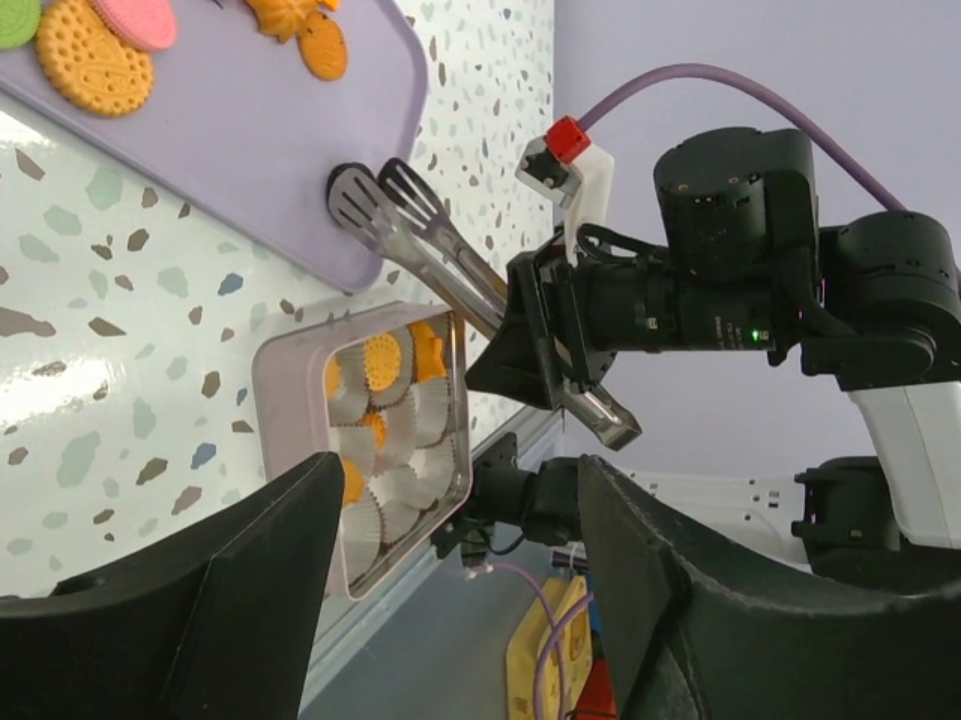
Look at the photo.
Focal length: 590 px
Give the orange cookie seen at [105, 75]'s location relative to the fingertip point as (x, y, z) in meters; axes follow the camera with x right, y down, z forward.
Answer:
-0.165, -0.155, 0.112
